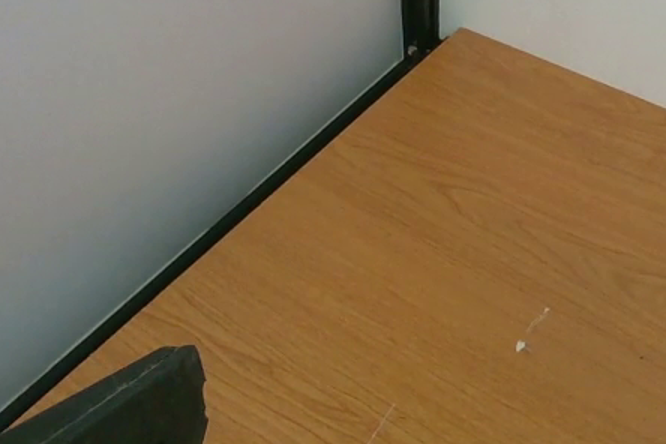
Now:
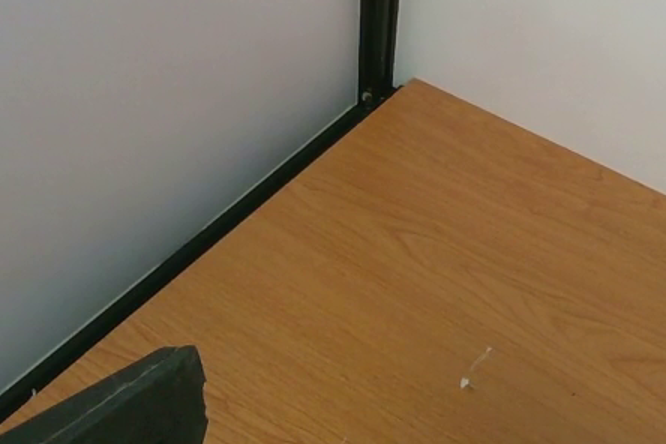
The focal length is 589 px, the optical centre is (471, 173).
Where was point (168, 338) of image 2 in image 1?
[212, 302]
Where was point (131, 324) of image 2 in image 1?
[175, 289]
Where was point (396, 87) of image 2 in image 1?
[442, 39]
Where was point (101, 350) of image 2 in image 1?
[147, 315]
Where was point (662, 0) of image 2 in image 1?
out of view
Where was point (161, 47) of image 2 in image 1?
[186, 0]
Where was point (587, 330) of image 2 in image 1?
[655, 288]
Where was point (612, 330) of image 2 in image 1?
out of view
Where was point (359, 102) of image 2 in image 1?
[405, 57]
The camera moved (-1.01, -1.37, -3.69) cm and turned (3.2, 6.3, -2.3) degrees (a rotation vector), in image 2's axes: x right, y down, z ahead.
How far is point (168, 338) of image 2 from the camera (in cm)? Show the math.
In image 1: (212, 302)
Lens distortion: small
Without the rotation = (212, 302) rotated by (-3.2, -6.3, 2.3) degrees = (120, 333)
Parallax in x = 120 − 168 = -48 px
Pixels from centre = 120 − 471 = -351 px
Depth = (focal length × move right − pixels from centre × move ahead) ÷ parallax = (589 × (-1.01) − (-351) × (-3.69)) ÷ (-48) = (-594.89 − 1295.19) ÷ (-48) = -1890.08 ÷ (-48) = 39.4 cm
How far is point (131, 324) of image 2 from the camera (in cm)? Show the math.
In image 1: (175, 289)
Lens distortion: small
Without the rotation = (175, 289) rotated by (-3.2, -6.3, 2.3) degrees = (79, 318)
Parallax in x = 79 − 131 = -52 px
Pixels from centre = 79 − 471 = -392 px
Depth = (focal length × move right − pixels from centre × move ahead) ÷ parallax = (589 × (-1.01) − (-392) × (-3.69)) ÷ (-52) = (-594.89 − 1446.48) ÷ (-52) = -2041.37 ÷ (-52) = 39.3 cm
